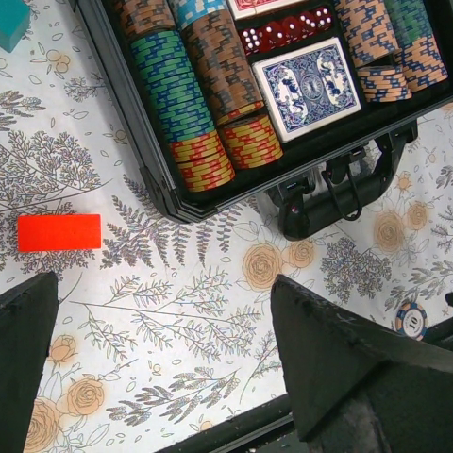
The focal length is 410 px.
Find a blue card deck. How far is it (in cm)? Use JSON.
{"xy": [305, 80], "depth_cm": 32.8}
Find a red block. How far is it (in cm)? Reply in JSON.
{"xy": [49, 233], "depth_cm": 27.0}
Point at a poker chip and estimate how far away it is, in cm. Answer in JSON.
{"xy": [411, 316], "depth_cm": 39.8}
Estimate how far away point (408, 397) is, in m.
0.064
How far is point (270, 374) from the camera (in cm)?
34.5
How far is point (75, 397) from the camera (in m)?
0.289
